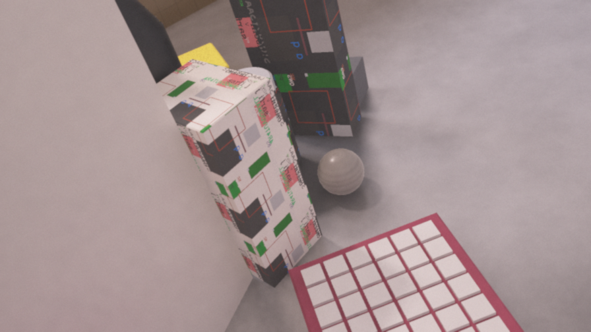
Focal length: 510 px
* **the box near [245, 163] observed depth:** 34.8 cm
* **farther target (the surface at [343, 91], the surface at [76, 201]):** The surface at [343, 91]
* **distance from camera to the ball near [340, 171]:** 44.7 cm
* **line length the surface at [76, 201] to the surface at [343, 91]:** 30.6 cm
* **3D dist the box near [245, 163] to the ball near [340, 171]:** 12.4 cm
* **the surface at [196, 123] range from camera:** 32.2 cm
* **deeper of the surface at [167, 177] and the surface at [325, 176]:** The surface at [325, 176]
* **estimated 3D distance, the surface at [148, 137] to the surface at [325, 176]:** 19.0 cm
